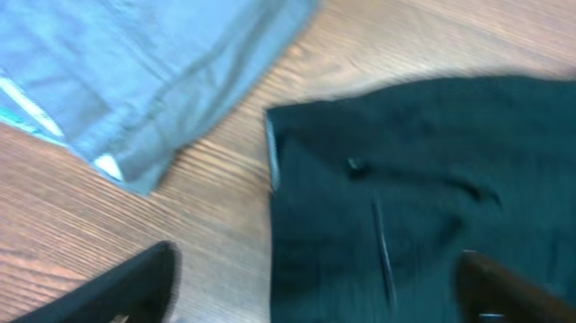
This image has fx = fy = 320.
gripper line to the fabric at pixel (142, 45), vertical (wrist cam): up by 1.3 inches
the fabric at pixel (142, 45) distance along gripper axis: 7.6 inches
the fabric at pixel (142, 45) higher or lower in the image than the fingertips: higher
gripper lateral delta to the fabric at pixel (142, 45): left by 5.5 inches
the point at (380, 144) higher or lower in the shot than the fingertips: higher
